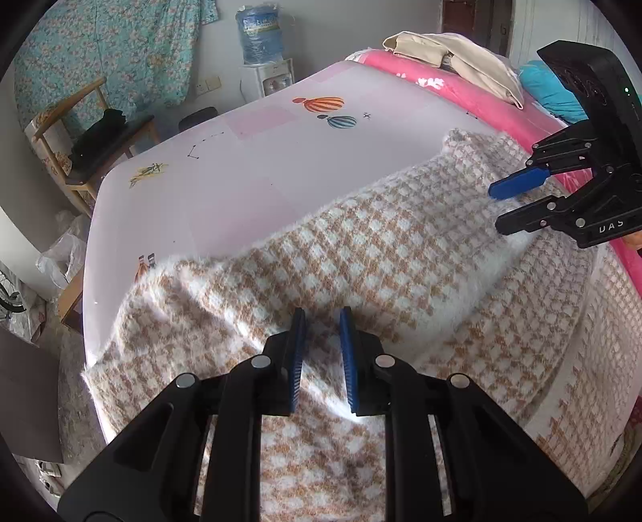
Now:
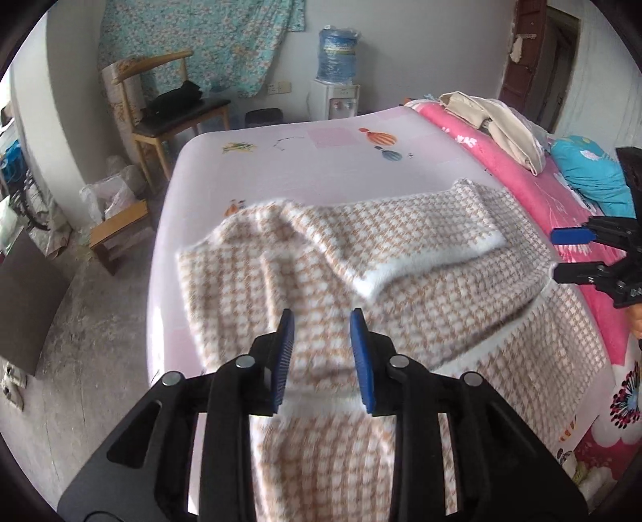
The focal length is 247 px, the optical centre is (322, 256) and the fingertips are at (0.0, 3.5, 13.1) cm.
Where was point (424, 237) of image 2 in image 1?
[430, 266]
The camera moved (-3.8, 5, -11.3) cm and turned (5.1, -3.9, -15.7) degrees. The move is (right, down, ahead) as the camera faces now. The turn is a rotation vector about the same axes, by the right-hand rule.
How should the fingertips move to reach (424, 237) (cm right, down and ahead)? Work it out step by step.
Match in image 1: (430, 266)
Lens distortion: small
Without the rotation = (430, 266) rotated by (-5.1, 3.9, 15.7) degrees = (442, 321)
Disparity in y = 321 - 237 = 84 px
Pixels from centre = 321 - 256 = 65 px
Depth = (focal length * move down - pixels from centre * move ahead) / disparity = (247 * 5 - 65 * (-11.3)) / 84 = (1235 - (-734.5)) / 84 = 1969.5 / 84 = 23.4 cm
Right of the camera ~ 10.4 cm
Down from the camera ~ -2.0 cm
From the fingertips = (right, down, depth) - fingertips = (10.4, -2.0, 23.4) - (0.0, 3.5, 13.1) = (10.4, -5.5, 10.3) cm
Is that point where the fingertips would close? no
